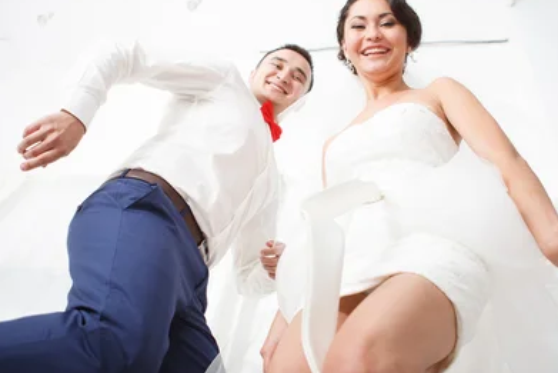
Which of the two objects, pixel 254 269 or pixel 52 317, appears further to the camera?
pixel 254 269

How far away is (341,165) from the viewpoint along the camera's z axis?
115cm

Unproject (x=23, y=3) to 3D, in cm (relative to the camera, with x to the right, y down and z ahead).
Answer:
(-109, -79, 243)

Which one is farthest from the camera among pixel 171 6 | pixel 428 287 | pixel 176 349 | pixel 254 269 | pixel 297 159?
pixel 171 6

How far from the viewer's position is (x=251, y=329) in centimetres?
116

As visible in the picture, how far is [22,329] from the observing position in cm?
78

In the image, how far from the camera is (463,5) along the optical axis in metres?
2.02

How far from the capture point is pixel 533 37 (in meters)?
1.92

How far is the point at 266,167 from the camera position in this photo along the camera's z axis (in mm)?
1348

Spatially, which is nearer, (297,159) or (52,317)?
(52,317)

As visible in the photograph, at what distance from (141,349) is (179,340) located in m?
0.25

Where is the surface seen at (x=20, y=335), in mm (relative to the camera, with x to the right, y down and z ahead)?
(-345, 199, 771)

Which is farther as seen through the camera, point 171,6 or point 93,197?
point 171,6

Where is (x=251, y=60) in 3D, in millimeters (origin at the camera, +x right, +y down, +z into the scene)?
(-106, -503, 2184)

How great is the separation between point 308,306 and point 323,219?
145 millimetres

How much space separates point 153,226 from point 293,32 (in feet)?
4.66

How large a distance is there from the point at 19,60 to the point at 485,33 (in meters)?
1.95

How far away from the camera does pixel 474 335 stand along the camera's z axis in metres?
0.81

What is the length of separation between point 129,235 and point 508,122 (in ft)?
3.74

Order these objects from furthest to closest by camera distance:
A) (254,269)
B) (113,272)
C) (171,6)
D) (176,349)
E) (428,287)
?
(171,6)
(254,269)
(176,349)
(113,272)
(428,287)

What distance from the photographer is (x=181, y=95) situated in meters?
1.35

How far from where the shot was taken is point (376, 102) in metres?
1.28

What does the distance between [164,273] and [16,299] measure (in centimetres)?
67
